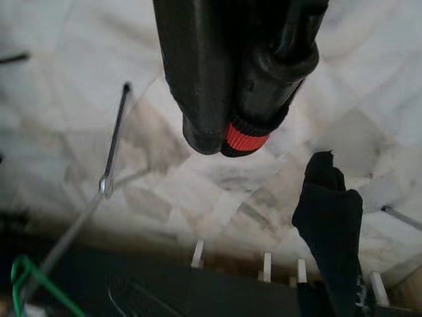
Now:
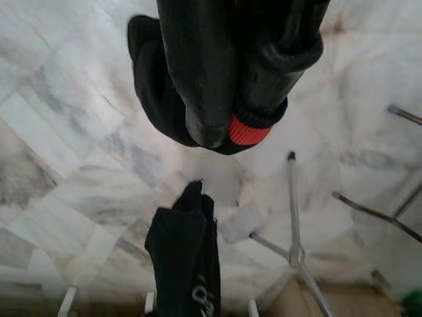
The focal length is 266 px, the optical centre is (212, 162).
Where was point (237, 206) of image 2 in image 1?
[370, 177]
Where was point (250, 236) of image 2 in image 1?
[382, 209]
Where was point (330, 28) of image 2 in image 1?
out of view
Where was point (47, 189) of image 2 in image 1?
[181, 160]
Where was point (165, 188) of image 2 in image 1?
[290, 158]
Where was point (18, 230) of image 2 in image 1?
[160, 192]
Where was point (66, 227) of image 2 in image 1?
[197, 192]
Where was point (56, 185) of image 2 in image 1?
[188, 156]
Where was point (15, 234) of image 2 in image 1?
[158, 196]
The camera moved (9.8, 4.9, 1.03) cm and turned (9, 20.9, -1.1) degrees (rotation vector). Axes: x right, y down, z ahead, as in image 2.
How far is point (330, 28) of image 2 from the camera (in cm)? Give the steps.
In image 1: out of view, so can't triangulate
Depth by eye ≈ 79.2 cm
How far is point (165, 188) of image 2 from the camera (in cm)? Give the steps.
In image 1: (290, 158)
Lens distortion: small
Corrected for the turn = (290, 158) rotated by (-9, -20.9, 1.1) degrees = (191, 200)
Parallax in x = 191 - 165 = 26 px
Pixels from centre = 191 - 212 = -21 px
Depth = (focal length · move right - pixels from centre · move ahead) / parallax = (266 · 9.8 - (-21) · 1.03) / 26 = (2606.8 - (-21.63)) / 26 = 2628.43 / 26 = 101.1 cm
